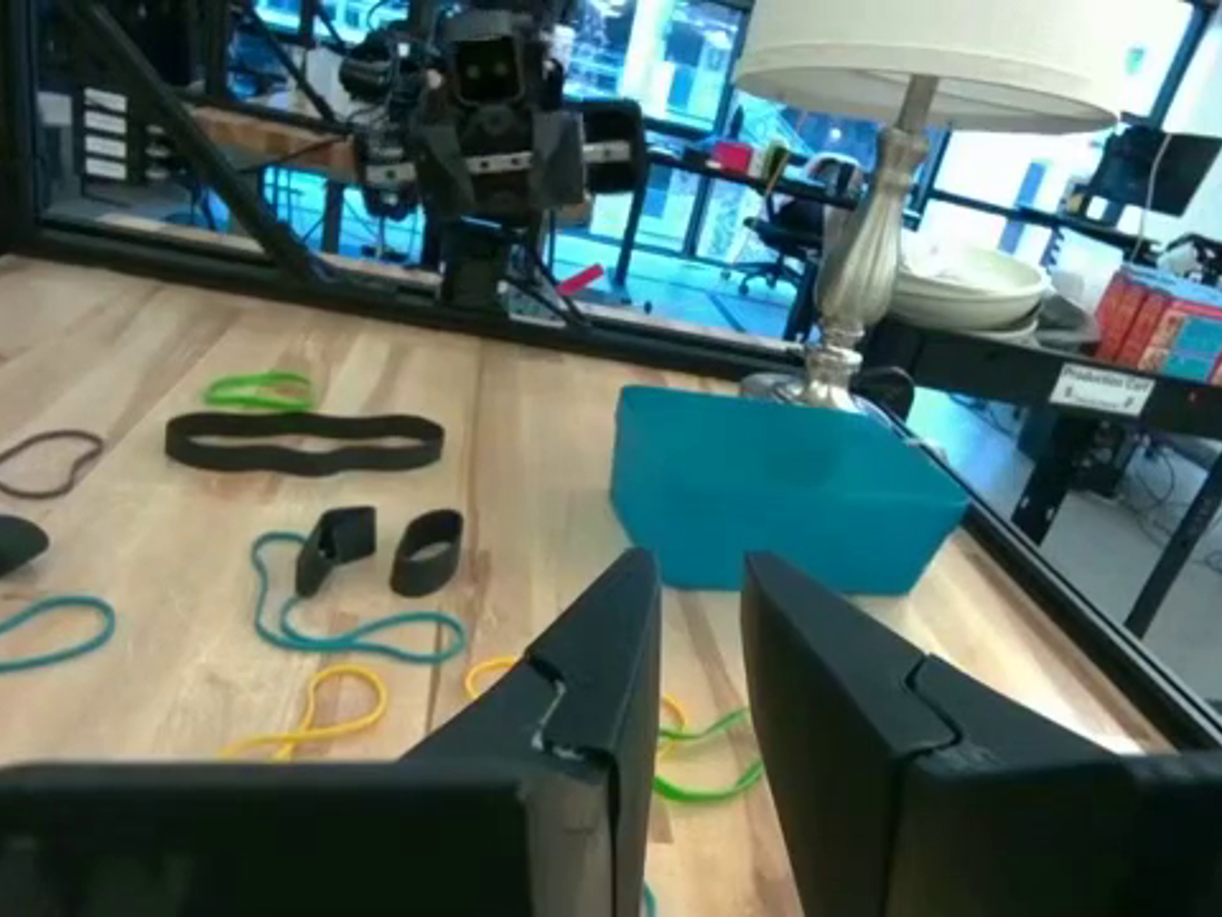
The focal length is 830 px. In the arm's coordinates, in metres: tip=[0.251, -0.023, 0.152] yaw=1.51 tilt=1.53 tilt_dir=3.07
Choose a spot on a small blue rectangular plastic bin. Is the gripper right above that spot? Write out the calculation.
Small blue rectangular plastic bin: at (703, 500)
Where the gripper would land: below the image
Gap right in the image ≈ 0.044 m
Gap up in the image ≈ 0.275 m
Image right, in the arm's axes = (cos(yaw), sin(yaw)) = (cos(1.51), sin(1.51)) = (0.061, 0.998)
Image up, in the arm's axes = (-sin(yaw), cos(yaw)) = (-0.998, 0.061)
Move = gap right × image right + gap up × image up = 0.044 × (0.061, 0.998) + 0.275 × (-0.998, 0.061) = (-0.272, 0.061) m
Goal = tip + move = (0.251, -0.023) + (-0.272, 0.061) = (-0.021, 0.038) m
Distance to move = √((-0.272)² + 0.061²) = 0.279 m
Lined up (within 0.02 m)? 0.279 ≥ 0.02, so no
